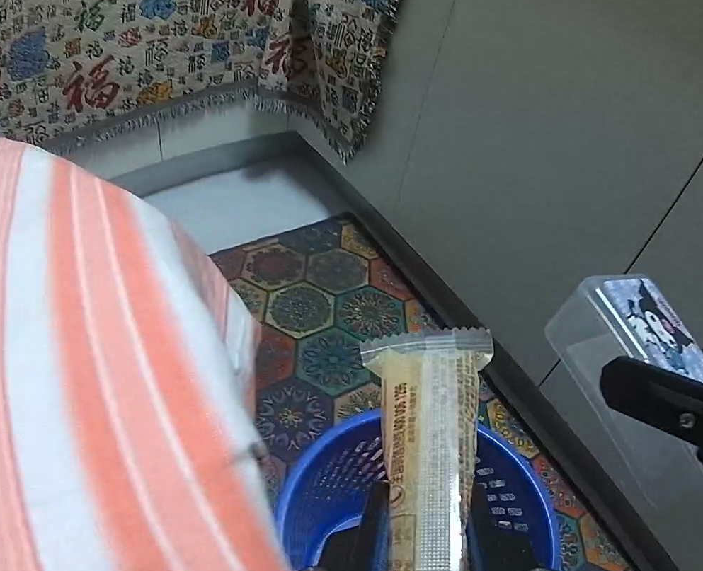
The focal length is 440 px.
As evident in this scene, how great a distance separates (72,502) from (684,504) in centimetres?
61.9

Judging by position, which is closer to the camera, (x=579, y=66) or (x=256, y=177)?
(x=579, y=66)

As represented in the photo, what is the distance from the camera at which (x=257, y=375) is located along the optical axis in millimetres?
671

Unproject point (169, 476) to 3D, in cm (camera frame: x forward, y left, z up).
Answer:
(10.9, 5.5, -5.1)

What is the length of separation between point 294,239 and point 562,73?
0.63 meters

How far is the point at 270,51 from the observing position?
80.7cm

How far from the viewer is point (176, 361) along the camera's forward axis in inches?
5.43

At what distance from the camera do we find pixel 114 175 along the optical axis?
88.5 cm

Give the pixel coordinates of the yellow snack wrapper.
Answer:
(430,492)

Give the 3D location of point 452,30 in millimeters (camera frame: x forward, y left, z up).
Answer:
(537, -124, 377)

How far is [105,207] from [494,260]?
527mm

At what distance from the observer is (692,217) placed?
0.32 meters

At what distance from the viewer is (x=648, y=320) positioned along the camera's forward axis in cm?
11.7

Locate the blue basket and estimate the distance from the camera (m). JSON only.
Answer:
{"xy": [525, 492], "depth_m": 0.340}

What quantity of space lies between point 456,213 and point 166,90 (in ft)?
2.17

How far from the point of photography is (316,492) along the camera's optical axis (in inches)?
14.57

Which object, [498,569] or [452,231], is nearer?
[498,569]

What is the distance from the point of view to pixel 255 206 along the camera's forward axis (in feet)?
3.26

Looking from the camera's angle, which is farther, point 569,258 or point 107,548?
point 569,258
